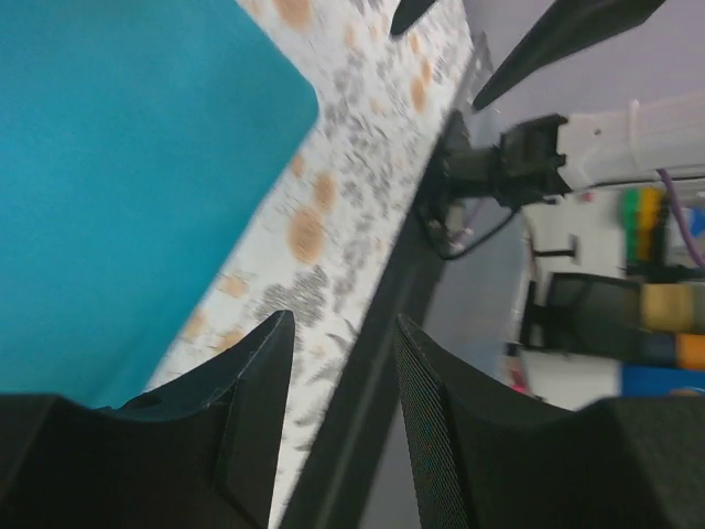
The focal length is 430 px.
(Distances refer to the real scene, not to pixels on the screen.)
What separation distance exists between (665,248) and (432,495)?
10.609 ft

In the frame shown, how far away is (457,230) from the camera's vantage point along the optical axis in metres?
0.572

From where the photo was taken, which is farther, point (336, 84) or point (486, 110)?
point (486, 110)

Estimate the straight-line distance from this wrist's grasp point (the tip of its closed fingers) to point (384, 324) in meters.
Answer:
0.288

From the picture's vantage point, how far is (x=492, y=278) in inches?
30.04

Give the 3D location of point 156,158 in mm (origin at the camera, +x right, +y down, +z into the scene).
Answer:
(-95, -56, 219)

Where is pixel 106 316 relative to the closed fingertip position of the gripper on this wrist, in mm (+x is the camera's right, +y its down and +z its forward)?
(-109, 5, 51)

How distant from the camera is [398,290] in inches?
17.89

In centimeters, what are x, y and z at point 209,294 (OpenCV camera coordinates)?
(-7.8, 1.5, 25.2)

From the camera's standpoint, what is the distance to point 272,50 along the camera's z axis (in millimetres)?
290

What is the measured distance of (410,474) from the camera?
0.104 m

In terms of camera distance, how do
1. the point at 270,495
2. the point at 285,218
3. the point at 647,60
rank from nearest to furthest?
1. the point at 270,495
2. the point at 285,218
3. the point at 647,60

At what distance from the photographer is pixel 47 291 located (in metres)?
0.179

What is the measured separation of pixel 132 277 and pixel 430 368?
0.558ft

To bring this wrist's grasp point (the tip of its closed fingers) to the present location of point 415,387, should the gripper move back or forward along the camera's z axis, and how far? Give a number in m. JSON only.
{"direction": "back", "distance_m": 0.054}

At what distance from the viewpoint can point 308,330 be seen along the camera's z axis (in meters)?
0.331

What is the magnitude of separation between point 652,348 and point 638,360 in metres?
0.092

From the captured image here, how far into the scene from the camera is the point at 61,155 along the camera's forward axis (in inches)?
7.15

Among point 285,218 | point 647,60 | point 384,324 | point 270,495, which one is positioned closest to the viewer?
point 270,495

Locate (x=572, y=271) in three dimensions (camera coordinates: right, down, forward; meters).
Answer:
(1.303, 0.018, 2.447)

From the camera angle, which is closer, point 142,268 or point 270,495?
point 270,495

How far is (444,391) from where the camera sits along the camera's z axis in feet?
0.261

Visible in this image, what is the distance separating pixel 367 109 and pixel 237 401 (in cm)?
36.3

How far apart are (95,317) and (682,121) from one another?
46.6 cm

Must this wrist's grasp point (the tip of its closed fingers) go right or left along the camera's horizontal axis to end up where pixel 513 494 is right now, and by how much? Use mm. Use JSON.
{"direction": "right", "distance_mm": 21}

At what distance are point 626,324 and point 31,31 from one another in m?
2.653

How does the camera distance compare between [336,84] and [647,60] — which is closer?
[336,84]
